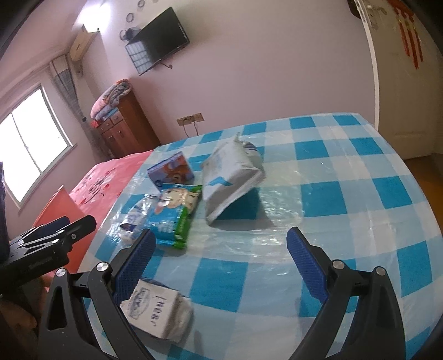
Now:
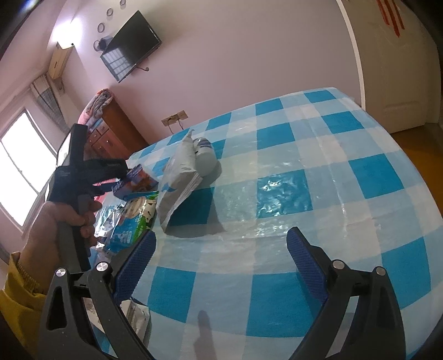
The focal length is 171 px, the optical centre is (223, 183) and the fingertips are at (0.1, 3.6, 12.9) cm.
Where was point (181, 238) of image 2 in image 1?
[229, 231]
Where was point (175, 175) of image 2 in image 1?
[233, 171]
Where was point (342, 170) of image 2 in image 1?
[367, 185]
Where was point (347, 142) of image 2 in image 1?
[371, 163]
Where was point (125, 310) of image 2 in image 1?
[169, 302]
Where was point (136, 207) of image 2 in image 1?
[177, 198]
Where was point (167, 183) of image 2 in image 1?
[219, 177]
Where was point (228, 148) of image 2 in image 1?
[269, 155]
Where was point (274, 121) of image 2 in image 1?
[309, 137]
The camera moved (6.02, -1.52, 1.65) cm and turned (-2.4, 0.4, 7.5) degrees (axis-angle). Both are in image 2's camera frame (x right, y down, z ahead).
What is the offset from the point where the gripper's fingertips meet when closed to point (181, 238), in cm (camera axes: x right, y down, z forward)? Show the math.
Same point in image 1: (229, 231)
Lens distortion: small
Corrected for the turn = (229, 231) rotated by (2.4, -0.4, -7.5) degrees = (233, 222)
Disparity in x = 233 - 181 = 52 px
Pixels from centre = 233 - 223 = 10 px
Depth = (focal length · move right - pixels from centre · move ahead) / disparity = (171 · 6.02 - 10 · 1.65) / 52 = (1029.42 - 16.5) / 52 = 1012.92 / 52 = 19.5 cm
Right of the camera ≈ -5.0 cm
Down from the camera ≈ 6.5 cm
Offset = (right, down, depth) - fingertips = (-5.0, 6.5, 19.5) - (0.1, 3.6, 12.9) = (-5.1, 2.9, 6.6) cm
Between the fingers? no
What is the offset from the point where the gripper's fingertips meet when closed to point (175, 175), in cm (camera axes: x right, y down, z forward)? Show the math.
Same point in image 1: (233, 171)
Lens distortion: small
Corrected for the turn = (233, 171) rotated by (2.4, -0.4, -7.5) degrees = (230, 163)
Disparity in x = 230 - 175 = 55 px
Pixels from centre = 230 - 223 = 7 px
Depth = (focal length · move right - pixels from centre · move ahead) / disparity = (171 · 6.02 - 7 · 1.65) / 55 = (1029.42 - 11.55) / 55 = 1017.87 / 55 = 18.5 cm
Right of the camera = (x - centre x) · depth / focal length = (175 - 223) · 18.5 / 171 = -5.2 cm
Down from the camera = (y - centre y) · depth / focal length = (175 - 183) · 18.5 / 171 = -0.9 cm
Offset = (right, down, depth) - fingertips = (-5.2, -0.9, 18.5) - (0.1, 3.6, 12.9) = (-5.3, -4.5, 5.6) cm
Between the fingers? no
